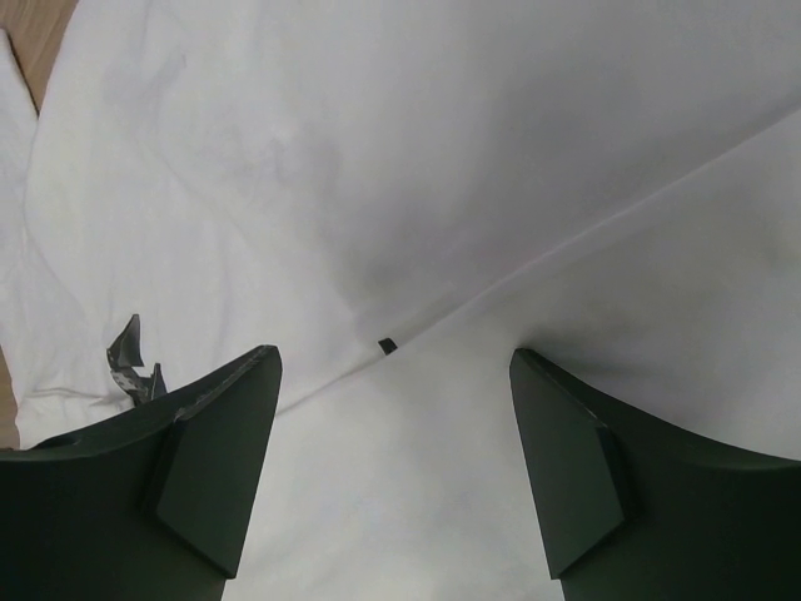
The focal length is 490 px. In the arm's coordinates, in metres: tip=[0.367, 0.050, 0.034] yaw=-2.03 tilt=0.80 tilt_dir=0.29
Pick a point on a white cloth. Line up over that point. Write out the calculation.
White cloth: pixel (463, 180)
Where the gripper would land: (432, 335)
Gap right in the picture ≈ 0.010 m
Gap up in the picture ≈ 0.052 m
Picture right, in the arm's axes = (cos(yaw), sin(yaw)) = (cos(-2.03), sin(-2.03)) = (-0.443, -0.896)
Picture up, in the arm's axes = (-sin(yaw), cos(yaw)) = (0.896, -0.443)
Move = gap right × picture right + gap up × picture up = 0.010 × (-0.443, -0.896) + 0.052 × (0.896, -0.443) = (0.042, -0.032) m
Target = tip + move = (0.367, 0.050) + (0.042, -0.032) = (0.409, 0.018) m
Distance to move = √(0.042² + (-0.032)²) = 0.053 m
Lined up before the move (within 0.02 m)? 0.053 ≥ 0.02, so no
